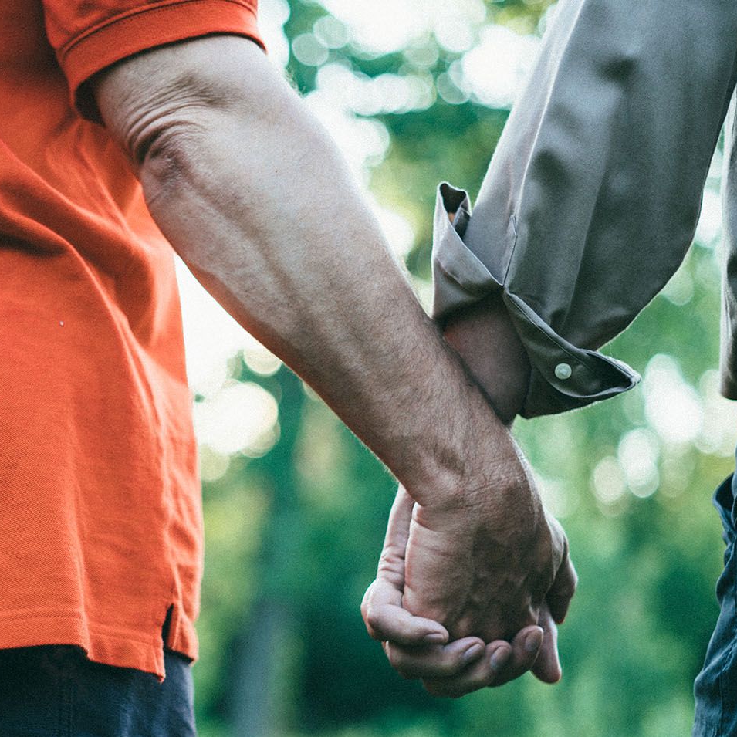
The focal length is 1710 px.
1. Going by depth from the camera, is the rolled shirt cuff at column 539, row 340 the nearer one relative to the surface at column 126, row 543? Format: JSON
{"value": false}
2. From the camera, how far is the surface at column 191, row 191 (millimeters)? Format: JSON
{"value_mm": 992}
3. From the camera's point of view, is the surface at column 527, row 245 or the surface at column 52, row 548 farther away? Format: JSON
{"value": "surface at column 527, row 245"}
